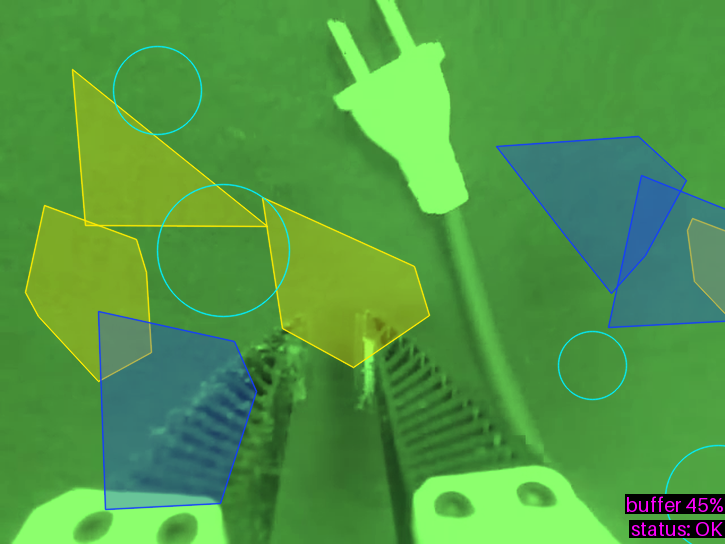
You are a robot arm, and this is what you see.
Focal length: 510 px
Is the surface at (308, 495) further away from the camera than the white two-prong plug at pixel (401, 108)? yes
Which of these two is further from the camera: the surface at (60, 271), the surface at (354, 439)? surface at (354, 439)
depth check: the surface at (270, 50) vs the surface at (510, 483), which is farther surface at (270, 50)
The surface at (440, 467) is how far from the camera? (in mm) 84
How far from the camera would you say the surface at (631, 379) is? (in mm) 175
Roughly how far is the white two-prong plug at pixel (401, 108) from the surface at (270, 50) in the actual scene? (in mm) 35
